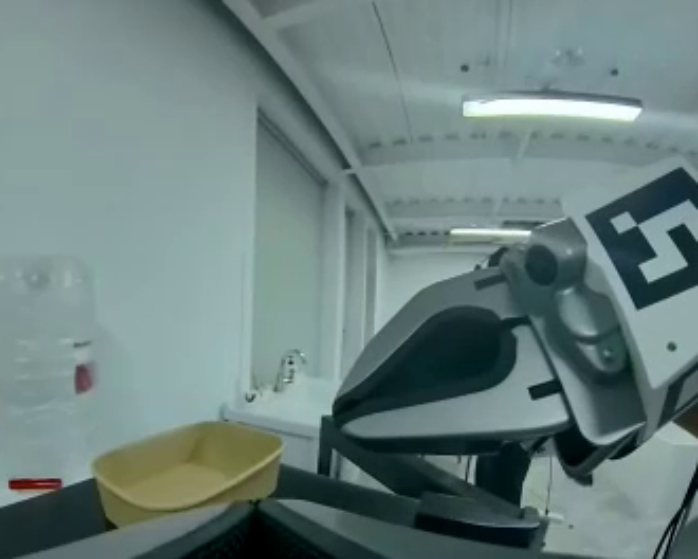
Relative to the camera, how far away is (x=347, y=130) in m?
2.956

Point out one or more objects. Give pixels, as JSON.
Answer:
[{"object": "clear water bottle", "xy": [34, 371]}]

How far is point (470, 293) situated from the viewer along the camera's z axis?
176 millimetres

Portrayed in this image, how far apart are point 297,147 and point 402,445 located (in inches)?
106.98

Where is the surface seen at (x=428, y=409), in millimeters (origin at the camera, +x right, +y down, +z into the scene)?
(37, 56, 138)

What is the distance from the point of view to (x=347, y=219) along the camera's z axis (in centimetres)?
418.3

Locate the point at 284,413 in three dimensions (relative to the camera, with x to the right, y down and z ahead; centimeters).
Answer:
(-26.3, 58.6, 129.7)

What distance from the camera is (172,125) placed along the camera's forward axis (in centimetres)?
106.9

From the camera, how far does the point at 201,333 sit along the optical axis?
1.182 meters

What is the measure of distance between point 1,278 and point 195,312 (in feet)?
2.682

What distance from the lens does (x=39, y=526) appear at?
0.113m

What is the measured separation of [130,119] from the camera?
86.8 cm

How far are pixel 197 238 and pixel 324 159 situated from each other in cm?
191.8

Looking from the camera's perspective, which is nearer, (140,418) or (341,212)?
(140,418)

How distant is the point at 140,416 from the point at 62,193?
29.14 inches

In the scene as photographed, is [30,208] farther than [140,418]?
No

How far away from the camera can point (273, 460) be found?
0.236 m

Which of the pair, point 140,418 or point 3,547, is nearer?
point 3,547
